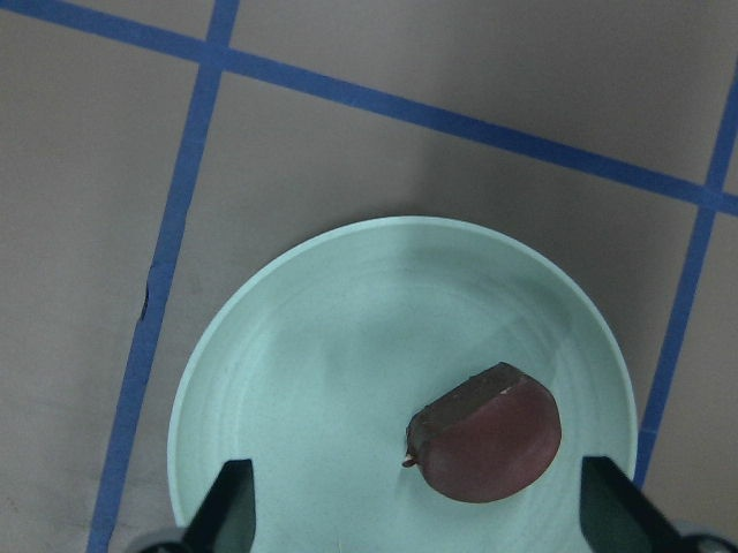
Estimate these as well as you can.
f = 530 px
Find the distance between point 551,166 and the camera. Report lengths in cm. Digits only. 24.8
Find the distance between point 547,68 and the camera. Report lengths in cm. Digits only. 24.5
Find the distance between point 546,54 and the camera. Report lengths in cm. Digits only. 24.4
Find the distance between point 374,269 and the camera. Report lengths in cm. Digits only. 23.4
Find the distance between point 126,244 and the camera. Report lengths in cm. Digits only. 22.9
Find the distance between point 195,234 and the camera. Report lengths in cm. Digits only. 23.2
